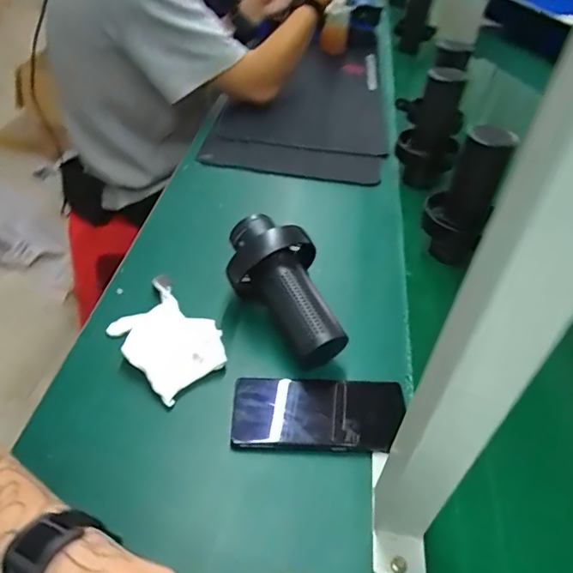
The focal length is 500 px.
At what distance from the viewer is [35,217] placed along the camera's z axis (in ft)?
5.951

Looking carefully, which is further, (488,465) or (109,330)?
(488,465)

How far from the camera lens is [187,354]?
0.491 metres

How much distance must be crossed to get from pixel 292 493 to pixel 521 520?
0.488 meters

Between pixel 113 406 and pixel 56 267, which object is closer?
pixel 113 406

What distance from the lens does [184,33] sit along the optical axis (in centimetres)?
75.7

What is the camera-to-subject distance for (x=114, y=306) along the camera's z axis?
0.543m

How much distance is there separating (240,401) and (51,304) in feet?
3.966

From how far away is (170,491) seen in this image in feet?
1.513

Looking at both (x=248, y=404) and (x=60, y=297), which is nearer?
(x=248, y=404)

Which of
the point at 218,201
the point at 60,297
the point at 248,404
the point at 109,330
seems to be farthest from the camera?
the point at 60,297

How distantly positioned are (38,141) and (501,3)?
1671 millimetres

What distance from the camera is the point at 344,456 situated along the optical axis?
438 millimetres

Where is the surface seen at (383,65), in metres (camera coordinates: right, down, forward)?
(0.208, -0.476, 1.069)

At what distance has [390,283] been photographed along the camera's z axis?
2.018 ft

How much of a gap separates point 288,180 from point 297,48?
319 mm

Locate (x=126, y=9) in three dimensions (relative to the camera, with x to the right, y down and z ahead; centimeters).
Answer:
(-23.5, -40.7, 73.0)

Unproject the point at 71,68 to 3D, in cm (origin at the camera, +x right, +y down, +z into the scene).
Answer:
(-37.1, -37.7, 85.6)

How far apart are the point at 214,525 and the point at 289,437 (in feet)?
0.346

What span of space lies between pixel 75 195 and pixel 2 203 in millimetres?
976

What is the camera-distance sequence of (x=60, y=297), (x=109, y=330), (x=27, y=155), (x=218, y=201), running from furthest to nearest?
(x=27, y=155) → (x=60, y=297) → (x=218, y=201) → (x=109, y=330)

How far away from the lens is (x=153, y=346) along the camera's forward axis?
49.3 cm

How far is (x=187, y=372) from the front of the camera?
0.478m
